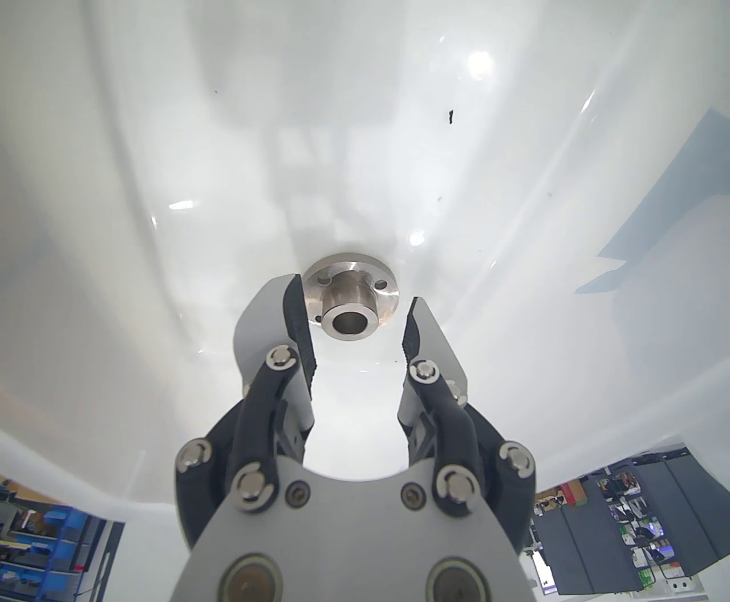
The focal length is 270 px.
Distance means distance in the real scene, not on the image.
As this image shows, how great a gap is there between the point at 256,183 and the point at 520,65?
0.109 meters

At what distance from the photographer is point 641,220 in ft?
0.451

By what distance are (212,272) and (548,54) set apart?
0.171 meters

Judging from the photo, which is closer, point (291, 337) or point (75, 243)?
point (291, 337)

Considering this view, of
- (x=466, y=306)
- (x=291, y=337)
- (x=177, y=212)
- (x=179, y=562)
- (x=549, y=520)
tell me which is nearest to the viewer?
(x=291, y=337)

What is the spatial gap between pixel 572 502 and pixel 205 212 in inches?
236.34

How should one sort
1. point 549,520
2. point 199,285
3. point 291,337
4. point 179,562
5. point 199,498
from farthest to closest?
point 549,520, point 179,562, point 199,285, point 291,337, point 199,498

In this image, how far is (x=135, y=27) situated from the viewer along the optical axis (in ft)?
0.249

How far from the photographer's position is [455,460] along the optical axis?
0.064 m

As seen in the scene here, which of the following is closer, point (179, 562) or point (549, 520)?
point (179, 562)

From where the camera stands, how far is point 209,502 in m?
0.060

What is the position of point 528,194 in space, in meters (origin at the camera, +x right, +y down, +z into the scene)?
(0.081, -0.052, 0.125)

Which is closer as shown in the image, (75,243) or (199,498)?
(199,498)

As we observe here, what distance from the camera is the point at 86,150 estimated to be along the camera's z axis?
0.327 ft

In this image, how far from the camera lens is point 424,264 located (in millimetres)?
150

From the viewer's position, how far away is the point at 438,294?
167 millimetres

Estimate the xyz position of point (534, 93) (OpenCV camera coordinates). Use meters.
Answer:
(0.067, -0.080, 0.097)

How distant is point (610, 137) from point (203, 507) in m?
0.193

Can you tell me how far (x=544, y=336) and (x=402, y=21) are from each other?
0.215 metres

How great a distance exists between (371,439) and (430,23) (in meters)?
0.366

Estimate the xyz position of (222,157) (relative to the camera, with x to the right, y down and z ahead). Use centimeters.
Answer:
(-5.3, -5.9, 10.6)

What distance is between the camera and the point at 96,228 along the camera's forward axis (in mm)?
123

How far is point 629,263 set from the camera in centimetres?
15.9
